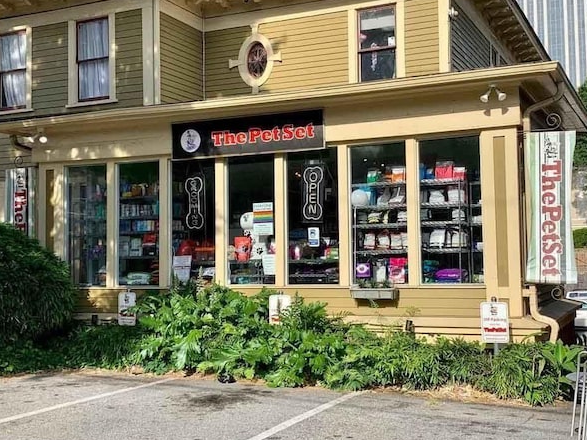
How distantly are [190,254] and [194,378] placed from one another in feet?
9.39

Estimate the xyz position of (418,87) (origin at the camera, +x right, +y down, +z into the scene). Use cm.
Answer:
(188, -199, 1080)

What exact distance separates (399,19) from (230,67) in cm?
385

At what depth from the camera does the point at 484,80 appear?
10.4 meters

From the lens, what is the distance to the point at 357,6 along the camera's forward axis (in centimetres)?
1468

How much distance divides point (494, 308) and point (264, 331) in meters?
3.37

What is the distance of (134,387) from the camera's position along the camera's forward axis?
10179 mm

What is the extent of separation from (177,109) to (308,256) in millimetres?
3391

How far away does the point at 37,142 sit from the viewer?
1412 centimetres

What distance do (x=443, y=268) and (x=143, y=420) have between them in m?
5.17

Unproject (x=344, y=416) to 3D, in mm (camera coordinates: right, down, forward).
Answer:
(582, 2244, 8227)

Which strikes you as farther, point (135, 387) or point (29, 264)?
point (29, 264)

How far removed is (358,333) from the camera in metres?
10.6

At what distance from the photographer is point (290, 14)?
1530cm

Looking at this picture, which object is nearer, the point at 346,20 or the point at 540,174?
the point at 540,174

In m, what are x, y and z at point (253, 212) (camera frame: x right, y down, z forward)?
(-0.69, -0.13, 12.51)

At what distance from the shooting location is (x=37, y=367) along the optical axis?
460 inches

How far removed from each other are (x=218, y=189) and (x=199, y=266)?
143 cm

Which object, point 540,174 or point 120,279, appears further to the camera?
point 120,279

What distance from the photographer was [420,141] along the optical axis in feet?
37.0

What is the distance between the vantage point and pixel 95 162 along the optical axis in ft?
45.0

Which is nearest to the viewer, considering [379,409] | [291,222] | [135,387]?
[379,409]

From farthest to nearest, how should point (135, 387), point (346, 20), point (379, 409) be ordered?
point (346, 20) > point (135, 387) > point (379, 409)
